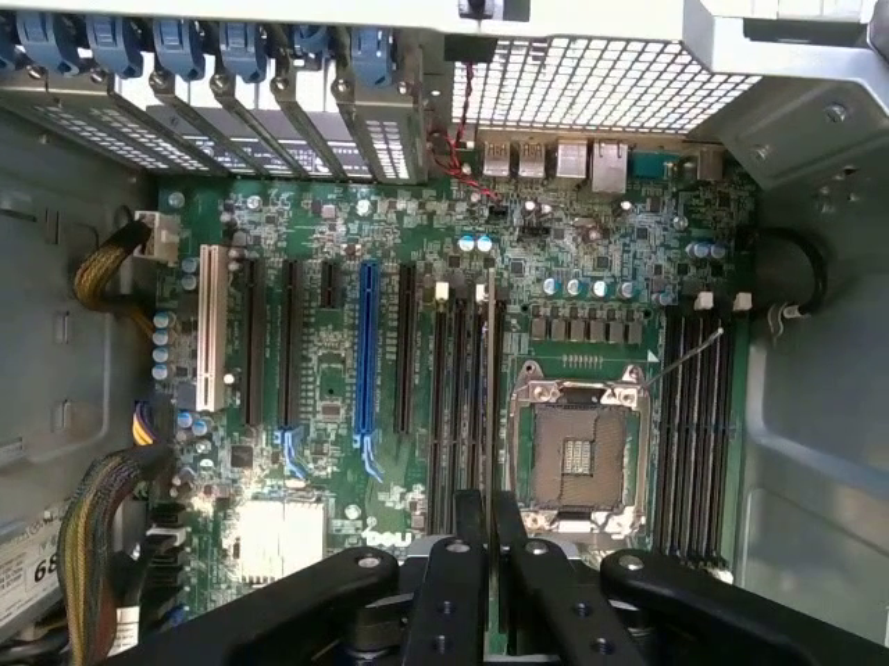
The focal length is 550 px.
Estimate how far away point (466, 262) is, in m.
0.294
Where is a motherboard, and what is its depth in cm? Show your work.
Pixel: (347, 329)
Endpoints: (156, 398), (744, 368)
Span in pixels = √((744 − 156)² + (398 − 368)²) = 589 px
Actual span ≈ 31.6 cm
Depth = focal length × actual span / span in pixels = 550 × 31.6 / 589 = 29.5 cm
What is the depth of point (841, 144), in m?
0.187
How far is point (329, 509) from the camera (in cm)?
29.8
